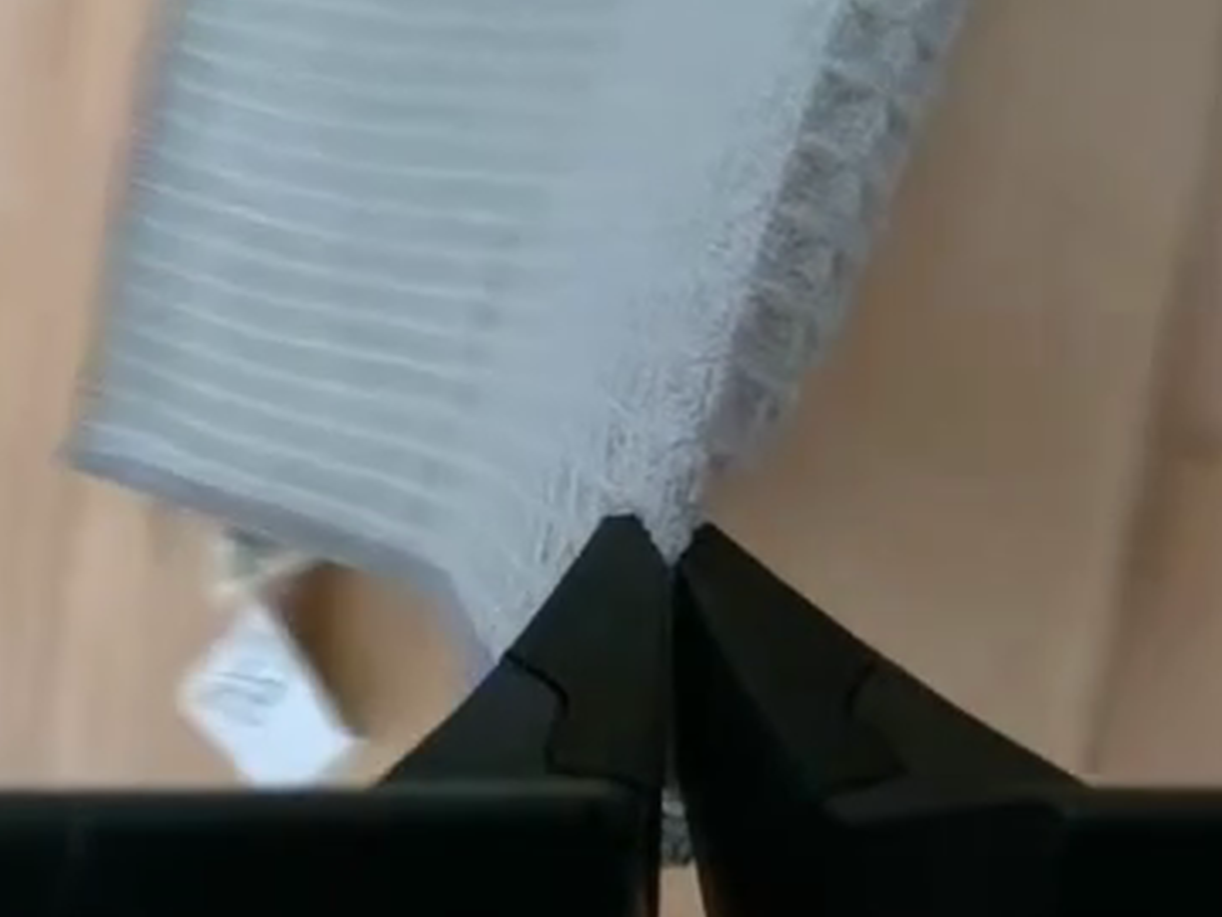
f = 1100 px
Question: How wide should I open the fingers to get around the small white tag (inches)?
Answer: 1.4 in

